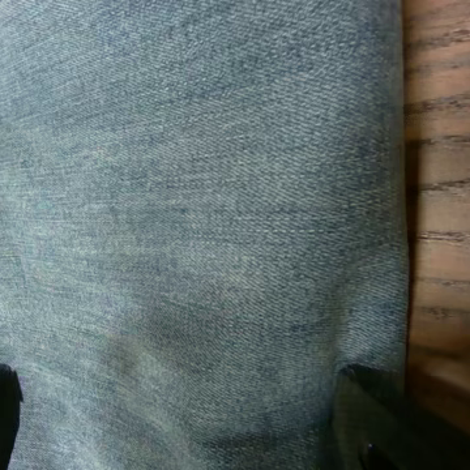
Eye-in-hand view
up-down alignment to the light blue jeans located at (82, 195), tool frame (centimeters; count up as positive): 3
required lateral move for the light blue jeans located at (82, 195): left
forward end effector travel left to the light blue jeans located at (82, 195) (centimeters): 4
